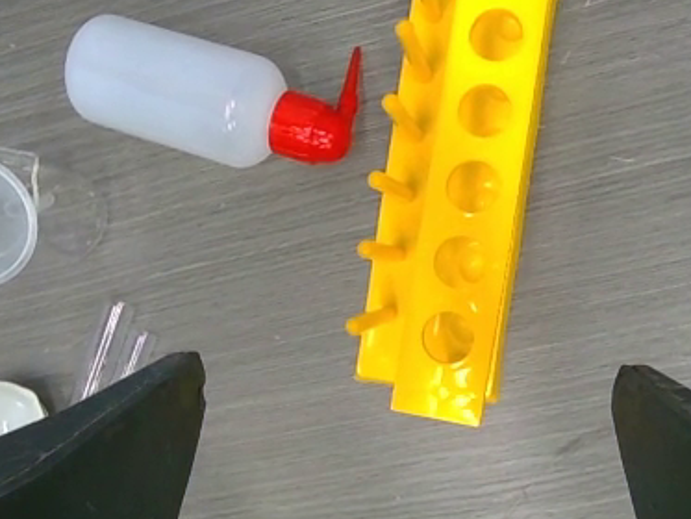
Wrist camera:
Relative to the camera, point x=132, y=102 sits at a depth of 15 inches.
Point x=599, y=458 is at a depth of 14 inches.
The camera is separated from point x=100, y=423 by 4 inches.
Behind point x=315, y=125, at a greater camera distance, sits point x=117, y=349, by 3 inches.
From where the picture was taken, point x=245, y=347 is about 16 inches away.
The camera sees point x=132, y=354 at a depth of 17 inches.
